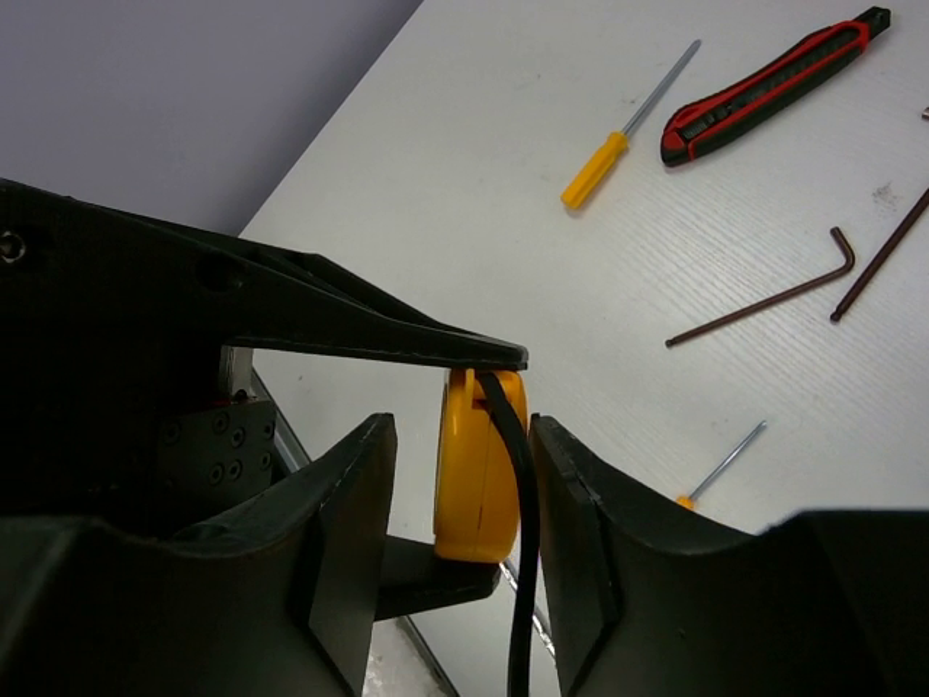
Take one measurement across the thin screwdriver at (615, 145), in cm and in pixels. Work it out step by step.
Physical size ≈ 16.5 cm
Endpoints: (567, 205), (700, 41)
Size in pixels = √((700 - 567)² + (205 - 41)²) = 211 px
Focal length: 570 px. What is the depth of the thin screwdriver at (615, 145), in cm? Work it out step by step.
Distance = focal length × physical size / size in pixels = 570 × 16.5 / 211 = 44.6 cm
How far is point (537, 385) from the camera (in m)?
0.435
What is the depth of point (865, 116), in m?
0.372
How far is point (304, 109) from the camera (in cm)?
63.5
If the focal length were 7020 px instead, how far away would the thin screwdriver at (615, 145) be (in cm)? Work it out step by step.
Distance = focal length × physical size / size in pixels = 7020 × 16.5 / 211 = 549.0 cm
